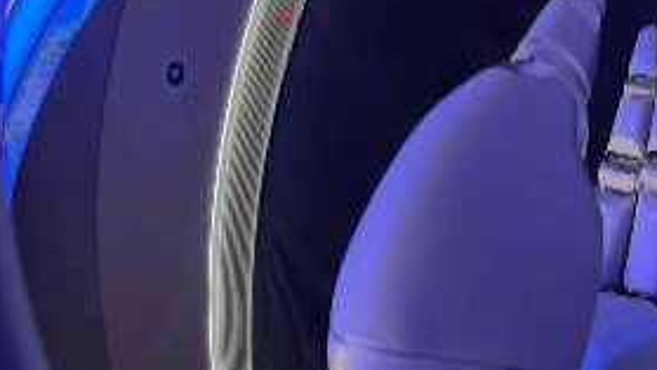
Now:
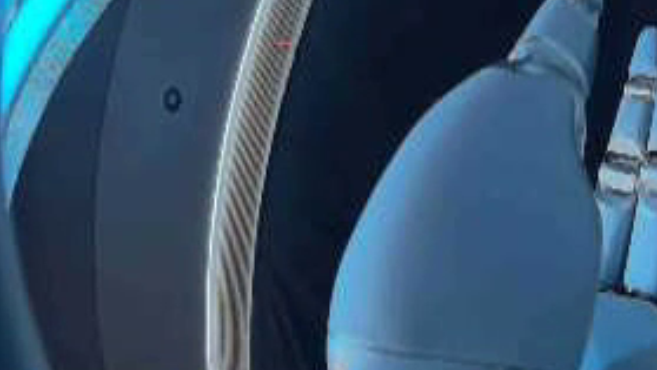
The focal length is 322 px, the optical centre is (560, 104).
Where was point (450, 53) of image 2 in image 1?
[452, 25]
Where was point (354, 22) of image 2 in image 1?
out of view
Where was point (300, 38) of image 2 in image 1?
[302, 13]
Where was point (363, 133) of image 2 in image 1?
[365, 104]
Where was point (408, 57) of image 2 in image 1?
[410, 30]
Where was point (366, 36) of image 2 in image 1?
[368, 10]
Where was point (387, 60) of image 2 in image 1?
[389, 33]
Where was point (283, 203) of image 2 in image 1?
[285, 176]
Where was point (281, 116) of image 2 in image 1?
[283, 90]
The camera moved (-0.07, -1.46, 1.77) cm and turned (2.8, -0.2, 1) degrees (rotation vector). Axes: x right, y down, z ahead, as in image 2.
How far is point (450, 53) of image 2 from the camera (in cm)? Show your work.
Match in image 1: (452, 25)
Lens distortion: too large to triangulate
Depth by eye ≈ 79.3 cm
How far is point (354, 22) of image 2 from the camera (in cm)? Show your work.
Match in image 1: out of view, so can't triangulate
Depth by eye ≈ 97.6 cm
